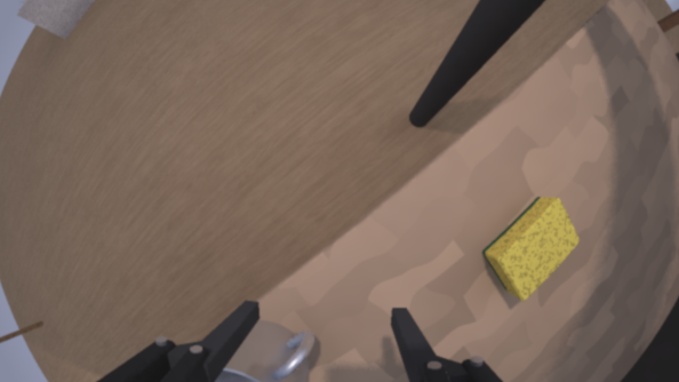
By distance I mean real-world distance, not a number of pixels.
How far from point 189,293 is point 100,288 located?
866mm

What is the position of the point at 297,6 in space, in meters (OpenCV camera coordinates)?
(-0.222, -0.966, 1.212)

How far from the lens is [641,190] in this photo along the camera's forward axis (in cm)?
22.5

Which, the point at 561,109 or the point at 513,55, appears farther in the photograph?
the point at 513,55

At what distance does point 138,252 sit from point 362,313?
158.0 centimetres

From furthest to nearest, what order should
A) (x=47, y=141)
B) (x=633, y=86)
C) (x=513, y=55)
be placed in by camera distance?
1. (x=47, y=141)
2. (x=513, y=55)
3. (x=633, y=86)

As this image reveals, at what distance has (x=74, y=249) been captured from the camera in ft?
4.381

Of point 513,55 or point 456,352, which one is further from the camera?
point 513,55

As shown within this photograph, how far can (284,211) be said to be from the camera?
1210mm

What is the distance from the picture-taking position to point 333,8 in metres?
1.198

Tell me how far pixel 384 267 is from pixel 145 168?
1528 millimetres

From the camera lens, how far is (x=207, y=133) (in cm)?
124.1

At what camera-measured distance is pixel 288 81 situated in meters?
1.211

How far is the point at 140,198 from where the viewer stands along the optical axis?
4.183ft

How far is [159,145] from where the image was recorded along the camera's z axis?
1.265 meters

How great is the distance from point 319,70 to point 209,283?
3.838 ft

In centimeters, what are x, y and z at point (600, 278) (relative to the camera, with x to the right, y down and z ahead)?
(34.0, 11.3, 23.1)
